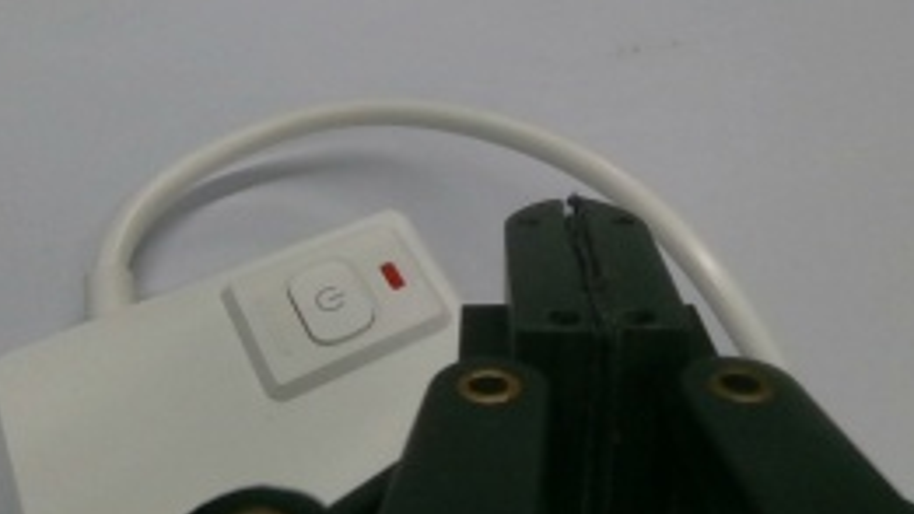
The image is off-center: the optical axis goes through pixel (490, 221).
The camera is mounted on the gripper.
- Estimate where the white power strip is relative to the camera in 3D, returning x, y, z in inches with axes x right, y down, z forward.
= (-1.8, 1.2, 5.6)
- Determine the 3D coordinates of the white power button in the camera frame, defined as x right, y down, z forward, and express them in inches.
= (-1.3, 0.6, 6.0)
